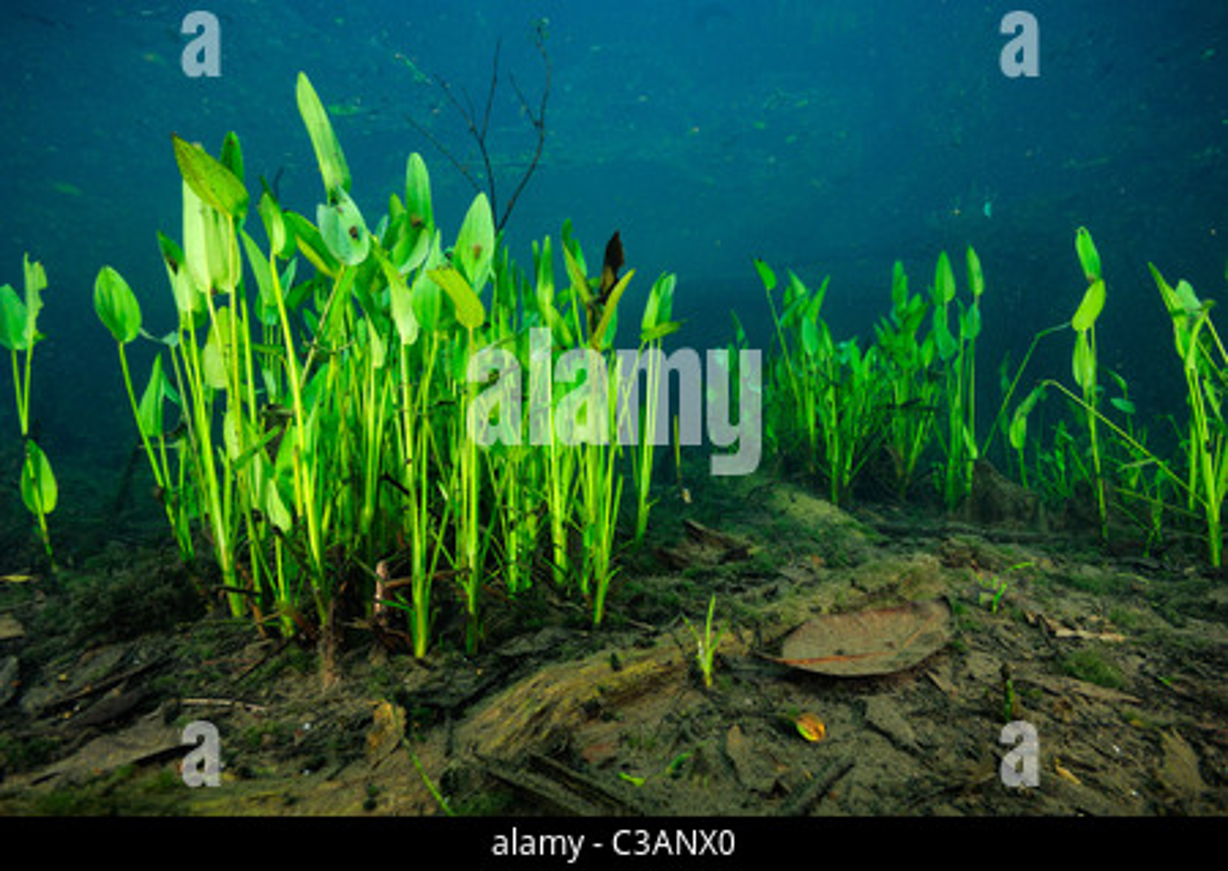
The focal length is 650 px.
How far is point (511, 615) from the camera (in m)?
0.698
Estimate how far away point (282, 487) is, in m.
0.606
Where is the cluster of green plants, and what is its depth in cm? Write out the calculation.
Pixel: (380, 400)
Edges: (102, 274), (642, 520)
Size in the image = sqrt((642 - 102)^2 + (520 - 274)^2) = 593 px
Physical size: about 62.7 cm
Depth = focal length * physical size / size in the image = 650 * 62.7 / 593 = 68.7 cm
